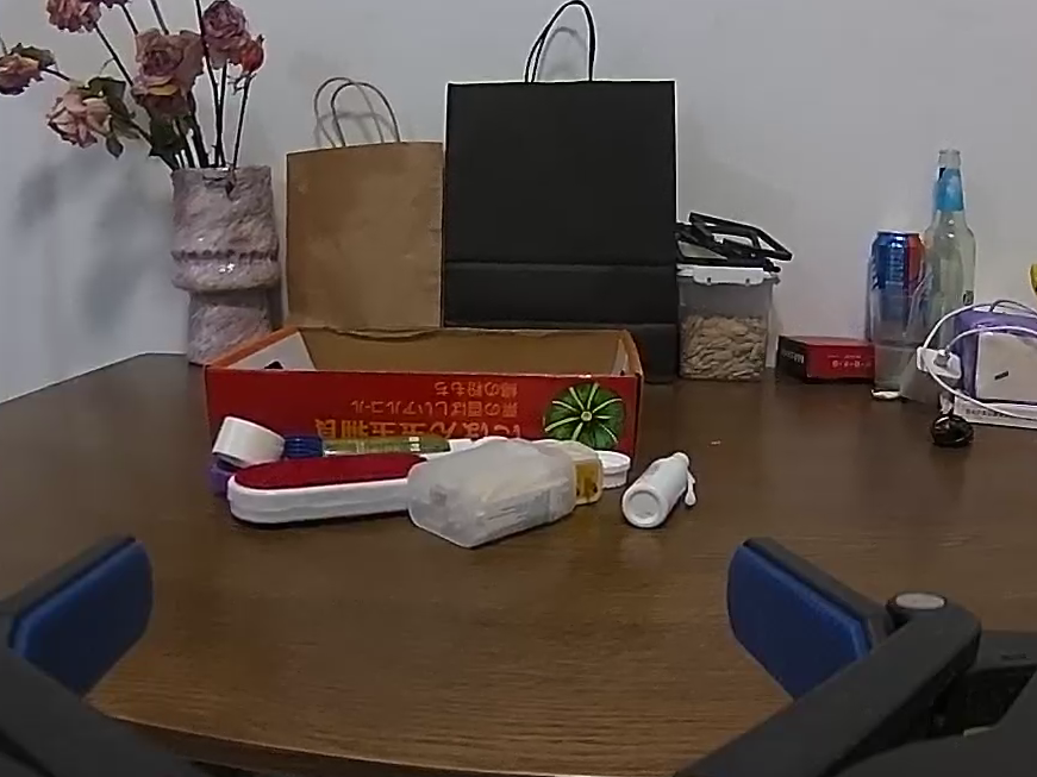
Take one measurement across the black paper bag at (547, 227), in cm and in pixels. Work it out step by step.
Physical size ~ 26.6 cm
Opposite edges: (439, 226), (681, 230)
Apparent size = sqrt((681 - 439)**2 + (230 - 226)**2) = 242 px
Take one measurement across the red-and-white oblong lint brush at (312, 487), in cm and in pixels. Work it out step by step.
Physical size ~ 11.3 cm
Opposite edges: (225, 496), (407, 479)
Apparent size = sqrt((407 - 225)**2 + (496 - 479)**2) = 183 px
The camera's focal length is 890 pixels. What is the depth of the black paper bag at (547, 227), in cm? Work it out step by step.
Distance = focal length * physical size / apparent size = 890 * 26.6 / 242 = 97.8 cm
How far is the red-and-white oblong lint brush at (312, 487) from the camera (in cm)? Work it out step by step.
Distance = focal length * physical size / apparent size = 890 * 11.3 / 183 = 55.0 cm
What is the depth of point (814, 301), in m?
1.018
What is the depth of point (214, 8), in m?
0.916
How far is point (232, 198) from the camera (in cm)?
102.7
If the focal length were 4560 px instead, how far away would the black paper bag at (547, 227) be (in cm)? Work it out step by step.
Distance = focal length * physical size / apparent size = 4560 * 26.6 / 242 = 501.2 cm
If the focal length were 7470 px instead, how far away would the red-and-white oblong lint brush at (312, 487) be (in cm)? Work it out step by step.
Distance = focal length * physical size / apparent size = 7470 * 11.3 / 183 = 461.3 cm
